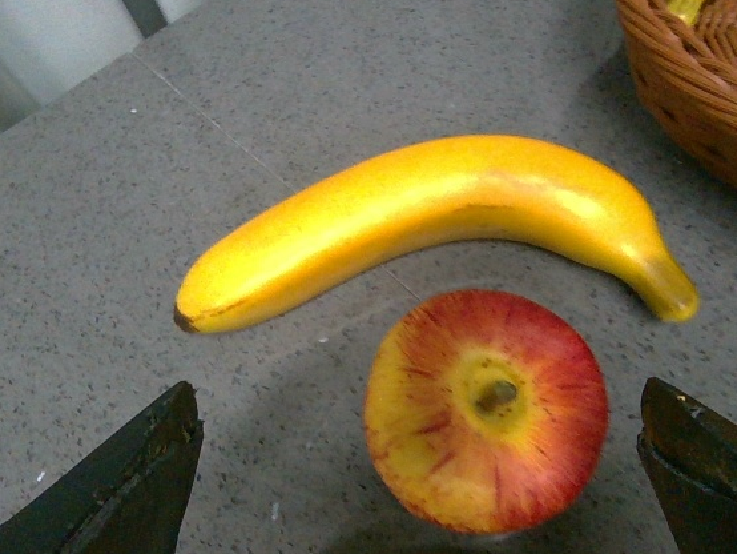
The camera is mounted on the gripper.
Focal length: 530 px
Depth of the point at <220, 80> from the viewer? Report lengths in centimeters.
approx. 30.7 cm

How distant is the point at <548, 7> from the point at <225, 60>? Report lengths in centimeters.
approx. 18.9 cm

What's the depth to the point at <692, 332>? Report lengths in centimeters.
approx. 19.7 cm

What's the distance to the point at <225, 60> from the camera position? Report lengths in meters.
approx. 0.316 m

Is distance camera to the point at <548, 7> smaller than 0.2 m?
no

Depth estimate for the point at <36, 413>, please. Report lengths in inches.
approx. 8.4 in

